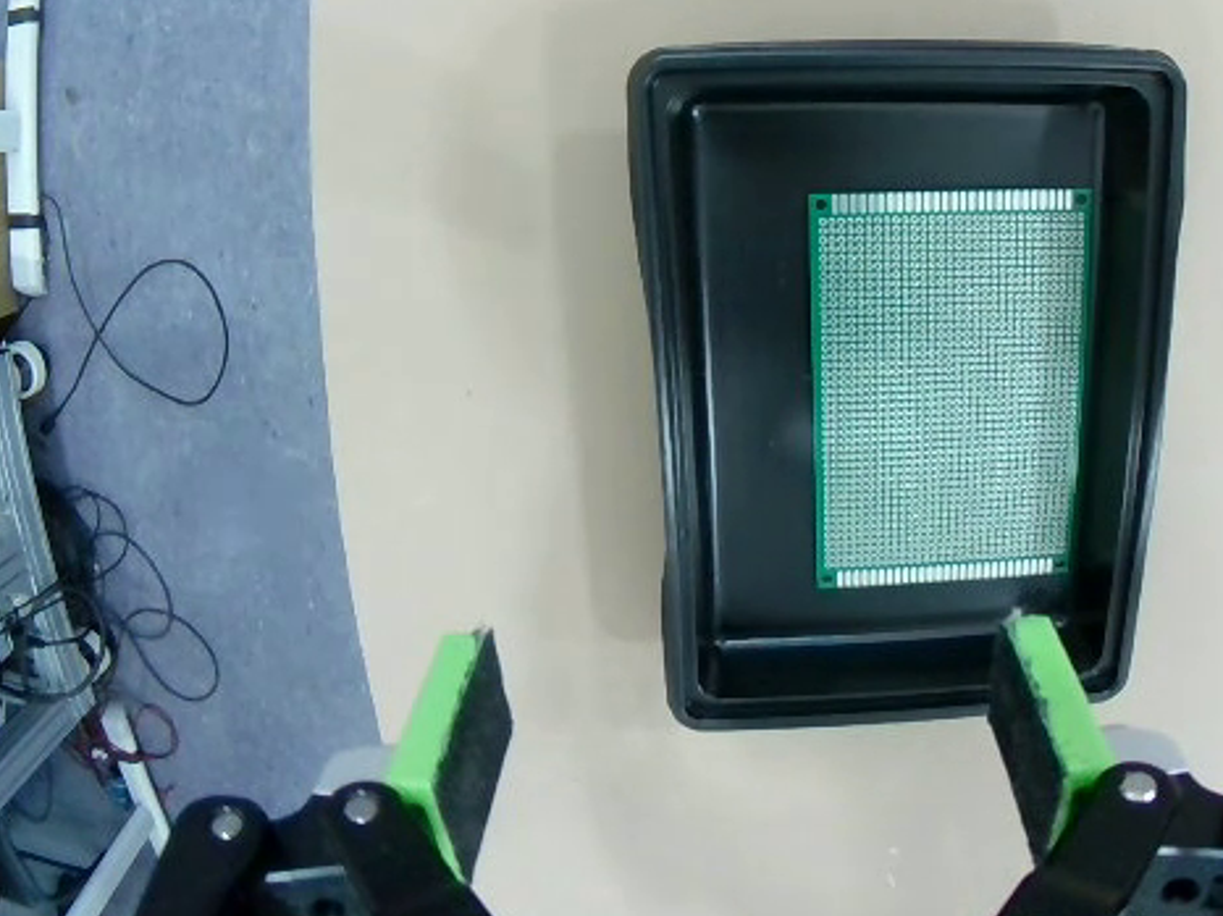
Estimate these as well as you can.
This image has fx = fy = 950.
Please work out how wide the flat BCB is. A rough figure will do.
The real width of the flat BCB is roughly 79 millimeters.

